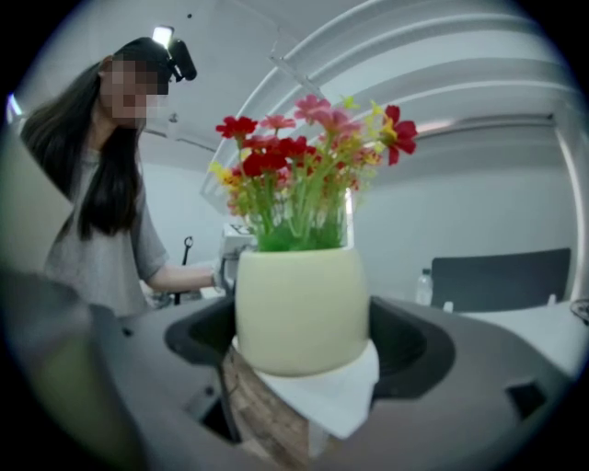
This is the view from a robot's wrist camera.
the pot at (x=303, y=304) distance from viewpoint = 5 centimetres
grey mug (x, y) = not in frame
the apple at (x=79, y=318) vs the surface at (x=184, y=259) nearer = not found
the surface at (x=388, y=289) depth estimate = 79 centimetres
